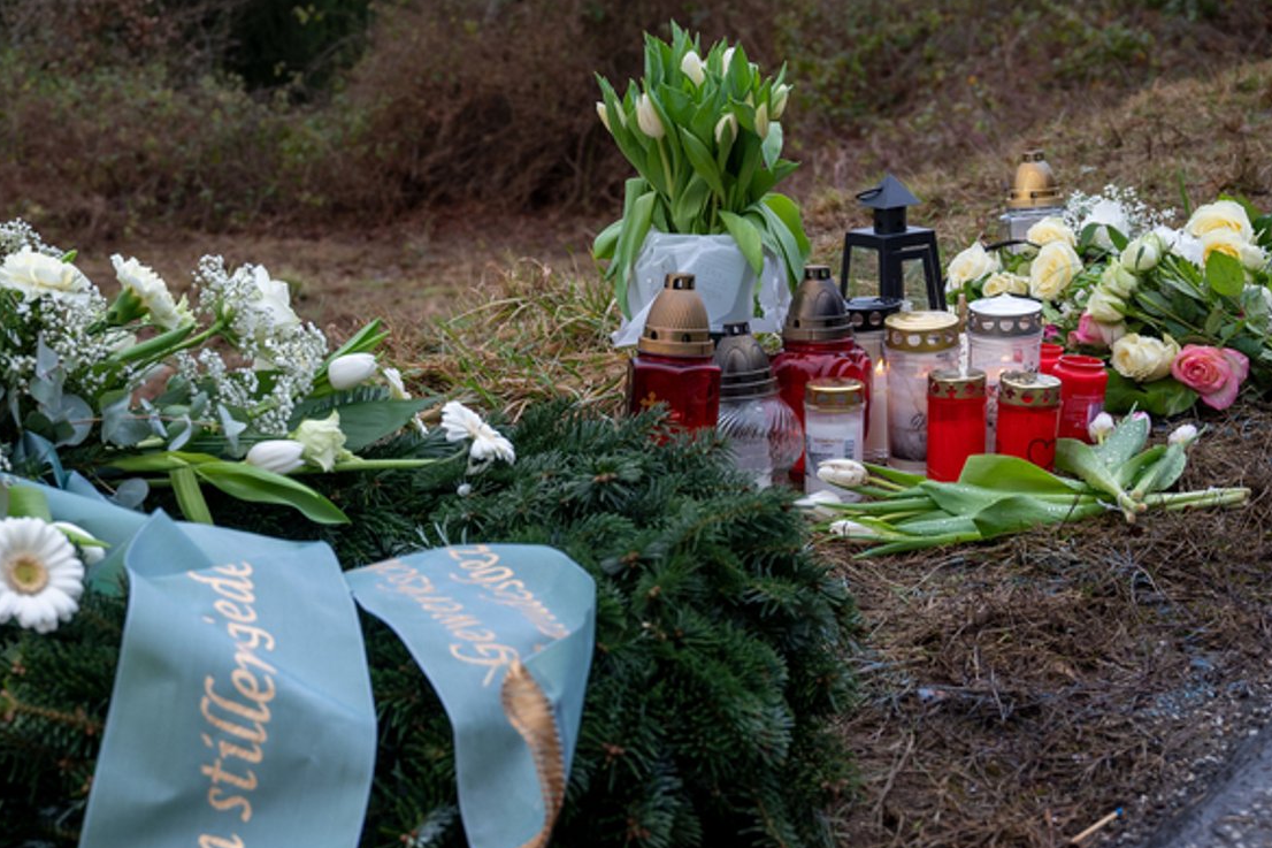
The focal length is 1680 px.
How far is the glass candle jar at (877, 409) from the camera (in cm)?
341.6
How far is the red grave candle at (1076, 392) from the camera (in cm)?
336.3
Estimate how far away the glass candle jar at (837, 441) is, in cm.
321.5
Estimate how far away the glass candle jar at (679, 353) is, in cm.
294.3
